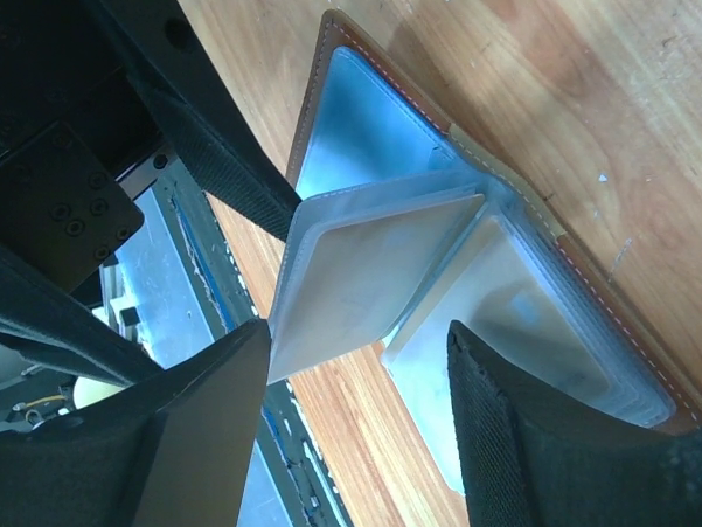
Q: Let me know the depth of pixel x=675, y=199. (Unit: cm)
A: approx. 10.4 centimeters
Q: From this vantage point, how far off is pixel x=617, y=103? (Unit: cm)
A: approx. 10.9 centimeters
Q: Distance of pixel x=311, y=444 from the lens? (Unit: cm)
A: approx. 33.0 centimeters
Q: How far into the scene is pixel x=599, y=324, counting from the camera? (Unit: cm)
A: approx. 11.4 centimeters
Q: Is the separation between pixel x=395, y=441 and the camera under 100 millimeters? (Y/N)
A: N
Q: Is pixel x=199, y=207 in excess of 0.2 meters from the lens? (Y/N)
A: Y
